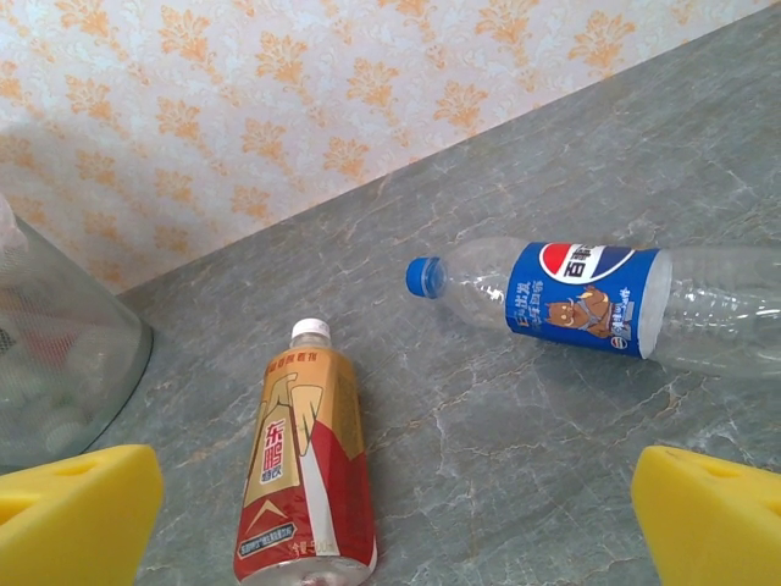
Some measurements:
The side offset from the fingertips to the blue cap at <421, 286> works out to 0.7 inches right.
The bottle at <698, 310> is located 7.8 inches from the end effector's fingertips.
Along where the gripper points, the separation between its tips and the blue cap at <421, 286> is 9.7 inches.
